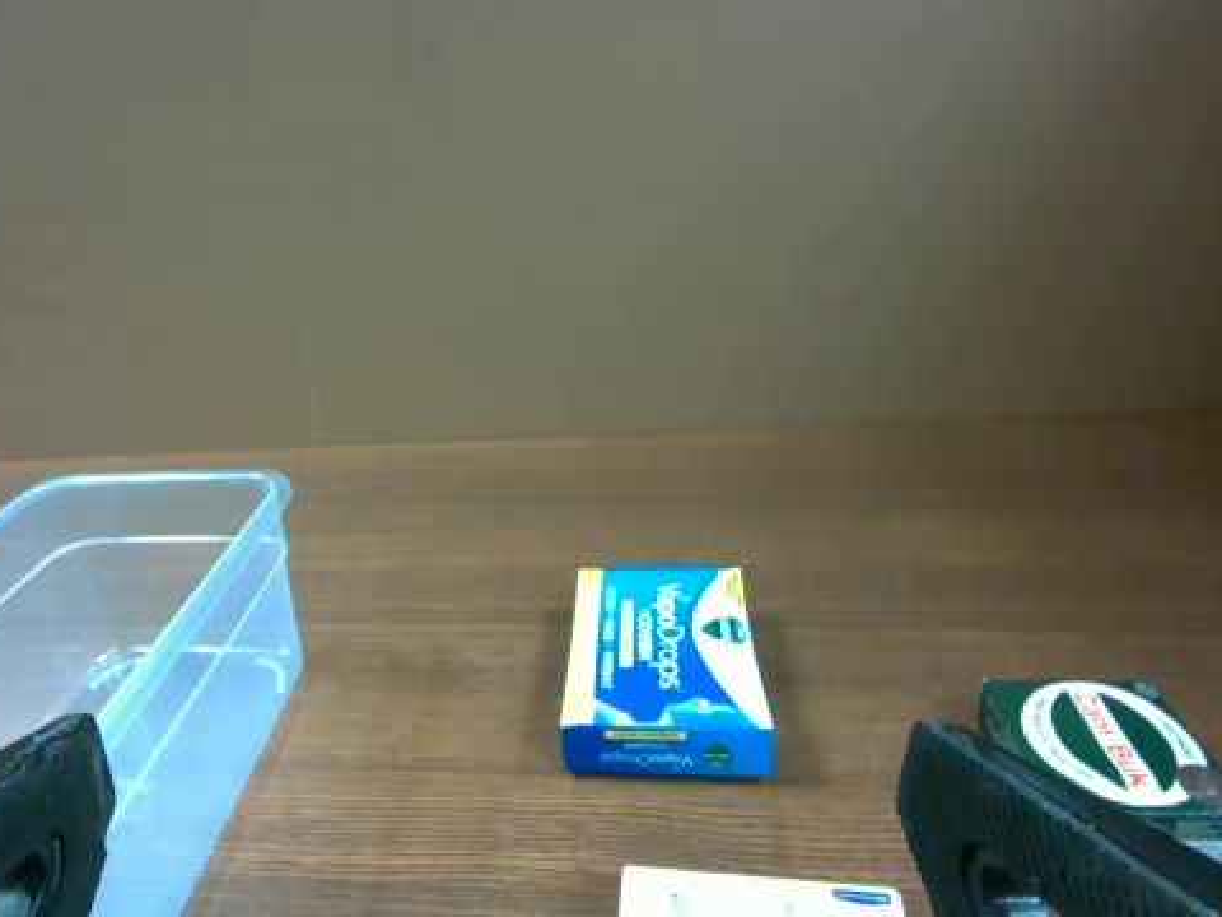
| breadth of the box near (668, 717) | 0.078 m. |
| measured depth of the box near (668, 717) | 0.318 m. |
